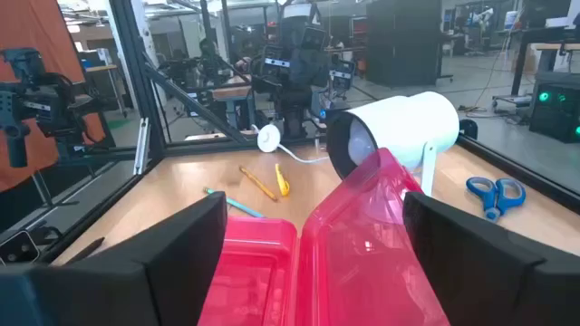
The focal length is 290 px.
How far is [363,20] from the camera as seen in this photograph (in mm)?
3758

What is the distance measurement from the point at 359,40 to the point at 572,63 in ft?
7.131

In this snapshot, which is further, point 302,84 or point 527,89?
point 527,89

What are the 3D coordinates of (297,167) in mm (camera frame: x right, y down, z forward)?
(23, 7, 662)

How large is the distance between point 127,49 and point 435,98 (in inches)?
26.95

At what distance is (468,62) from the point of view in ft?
12.711

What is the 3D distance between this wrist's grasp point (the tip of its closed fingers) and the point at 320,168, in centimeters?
53.4

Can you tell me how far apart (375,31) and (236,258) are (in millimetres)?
4015

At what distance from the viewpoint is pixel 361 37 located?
3.836 meters

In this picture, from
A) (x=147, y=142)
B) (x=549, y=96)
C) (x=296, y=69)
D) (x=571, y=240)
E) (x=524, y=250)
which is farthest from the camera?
(x=549, y=96)

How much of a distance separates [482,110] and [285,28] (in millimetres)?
3202

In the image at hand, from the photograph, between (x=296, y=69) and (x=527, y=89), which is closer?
(x=296, y=69)

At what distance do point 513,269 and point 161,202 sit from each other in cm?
56.9

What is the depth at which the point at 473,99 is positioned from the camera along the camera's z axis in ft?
10.667

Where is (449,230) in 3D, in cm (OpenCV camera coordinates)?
(4.5, 1.8, 8.0)

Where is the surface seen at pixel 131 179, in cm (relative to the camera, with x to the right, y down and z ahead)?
(-34.7, 3.5, 64.9)

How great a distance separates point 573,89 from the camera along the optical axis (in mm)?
2334

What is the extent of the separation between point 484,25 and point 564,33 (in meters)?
1.426

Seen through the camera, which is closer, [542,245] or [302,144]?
[542,245]

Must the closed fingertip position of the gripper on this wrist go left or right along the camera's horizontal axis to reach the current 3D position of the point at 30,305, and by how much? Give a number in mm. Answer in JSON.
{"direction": "left", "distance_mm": 43}

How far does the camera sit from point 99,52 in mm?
2864

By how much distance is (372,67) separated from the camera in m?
3.906

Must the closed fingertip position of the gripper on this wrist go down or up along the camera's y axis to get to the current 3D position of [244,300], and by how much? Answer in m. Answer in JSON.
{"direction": "down", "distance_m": 0.129}

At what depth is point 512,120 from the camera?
289.3 centimetres

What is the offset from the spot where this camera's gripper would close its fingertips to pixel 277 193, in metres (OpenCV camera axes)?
(-0.029, 0.036, 0.436)

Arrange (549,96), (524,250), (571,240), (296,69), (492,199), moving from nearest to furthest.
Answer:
1. (524,250)
2. (571,240)
3. (492,199)
4. (296,69)
5. (549,96)

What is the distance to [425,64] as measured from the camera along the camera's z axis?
3.661 meters
